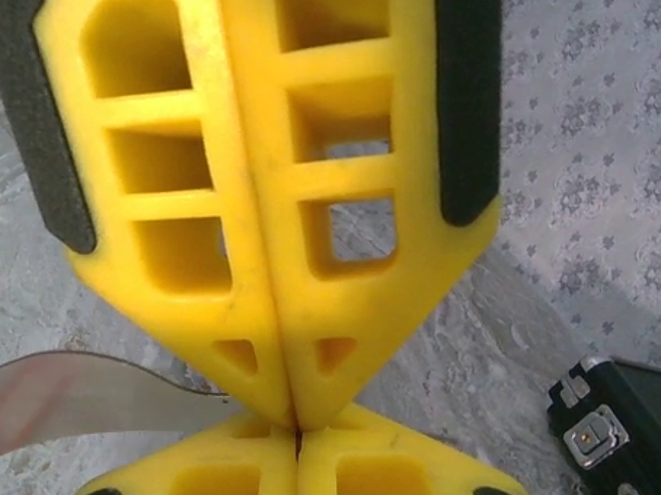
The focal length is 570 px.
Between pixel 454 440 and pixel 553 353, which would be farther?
pixel 553 353

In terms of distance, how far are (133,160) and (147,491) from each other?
0.037 m

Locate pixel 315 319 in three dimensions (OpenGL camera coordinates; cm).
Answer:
(-0.2, -0.8, -6.5)

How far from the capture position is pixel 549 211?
661 mm

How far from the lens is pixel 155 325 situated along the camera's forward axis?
6.7 cm

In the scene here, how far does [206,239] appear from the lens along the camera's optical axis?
7.0cm

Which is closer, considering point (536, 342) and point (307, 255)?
point (307, 255)

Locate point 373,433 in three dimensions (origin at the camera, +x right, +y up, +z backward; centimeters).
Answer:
(0.6, -2.5, -7.9)

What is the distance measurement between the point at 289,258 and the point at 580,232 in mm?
635

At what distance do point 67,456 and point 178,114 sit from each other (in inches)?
9.65

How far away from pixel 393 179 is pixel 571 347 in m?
0.566

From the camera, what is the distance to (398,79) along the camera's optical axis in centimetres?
5.2

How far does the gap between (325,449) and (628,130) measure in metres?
0.628

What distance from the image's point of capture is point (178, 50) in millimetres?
60

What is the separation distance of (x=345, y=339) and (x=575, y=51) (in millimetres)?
682

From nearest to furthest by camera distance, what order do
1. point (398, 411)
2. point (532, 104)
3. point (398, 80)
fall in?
point (398, 80) < point (398, 411) < point (532, 104)

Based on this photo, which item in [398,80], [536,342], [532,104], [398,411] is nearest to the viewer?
[398,80]

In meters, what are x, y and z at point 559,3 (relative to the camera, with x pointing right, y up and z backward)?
(0.267, 0.285, -0.663)

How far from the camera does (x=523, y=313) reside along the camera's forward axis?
574 mm

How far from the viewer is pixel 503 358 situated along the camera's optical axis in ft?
1.610

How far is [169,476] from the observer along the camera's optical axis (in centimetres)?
6.9

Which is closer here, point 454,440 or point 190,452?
point 190,452

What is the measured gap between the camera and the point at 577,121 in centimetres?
64.2
